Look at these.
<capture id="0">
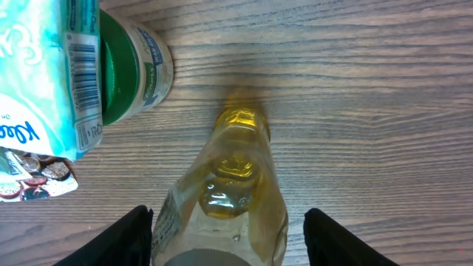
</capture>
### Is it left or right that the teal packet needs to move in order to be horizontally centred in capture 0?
right

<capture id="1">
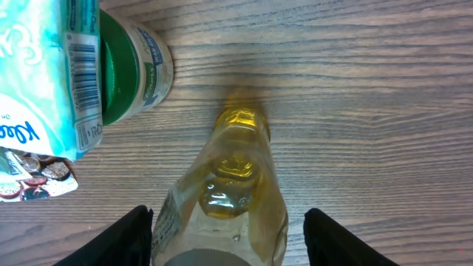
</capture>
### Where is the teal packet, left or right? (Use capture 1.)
left

